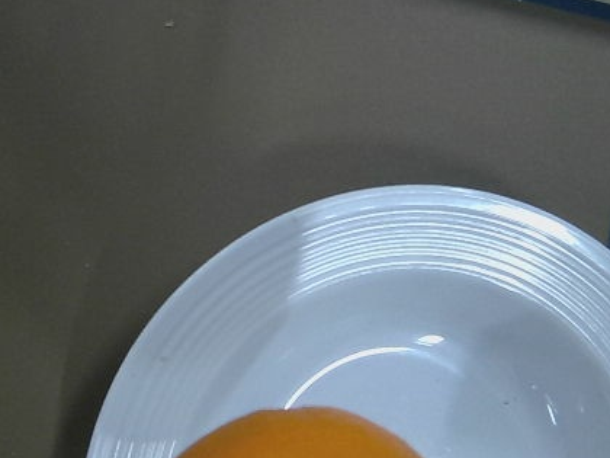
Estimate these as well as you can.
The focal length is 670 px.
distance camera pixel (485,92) It's roughly 27.1 cm from the lens.
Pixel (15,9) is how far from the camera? 24.1 cm.
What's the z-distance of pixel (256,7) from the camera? It's about 25.5 cm away.
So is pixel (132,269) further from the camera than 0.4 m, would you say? Nope.
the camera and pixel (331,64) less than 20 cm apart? Nope.
